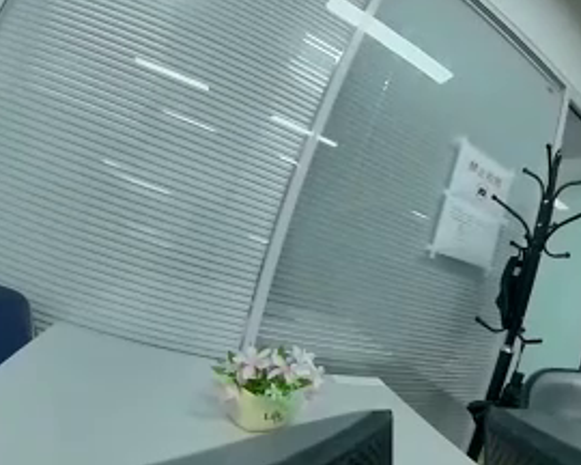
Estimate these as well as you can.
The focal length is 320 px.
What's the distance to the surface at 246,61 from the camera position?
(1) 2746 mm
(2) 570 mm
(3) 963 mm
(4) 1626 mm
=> (3) 963 mm
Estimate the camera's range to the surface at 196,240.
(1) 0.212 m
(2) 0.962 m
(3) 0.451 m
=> (2) 0.962 m
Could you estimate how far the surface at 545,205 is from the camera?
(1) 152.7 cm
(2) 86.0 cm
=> (2) 86.0 cm
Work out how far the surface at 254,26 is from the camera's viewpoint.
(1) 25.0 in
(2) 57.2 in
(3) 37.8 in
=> (3) 37.8 in
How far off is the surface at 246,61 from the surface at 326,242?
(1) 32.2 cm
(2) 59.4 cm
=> (2) 59.4 cm
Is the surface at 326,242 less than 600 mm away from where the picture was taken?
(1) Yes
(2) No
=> (2) No
